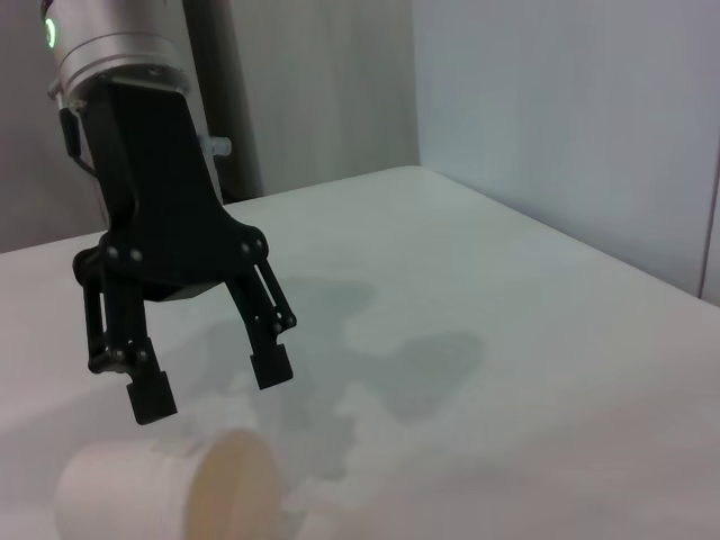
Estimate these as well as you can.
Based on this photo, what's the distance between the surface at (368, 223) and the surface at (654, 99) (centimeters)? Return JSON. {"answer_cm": 27.5}
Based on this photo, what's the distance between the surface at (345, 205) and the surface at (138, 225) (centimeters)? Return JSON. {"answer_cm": 44.0}
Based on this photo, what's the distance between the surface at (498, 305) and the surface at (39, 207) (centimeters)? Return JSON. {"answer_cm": 130.9}
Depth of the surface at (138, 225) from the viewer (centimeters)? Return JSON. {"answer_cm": 27.5}
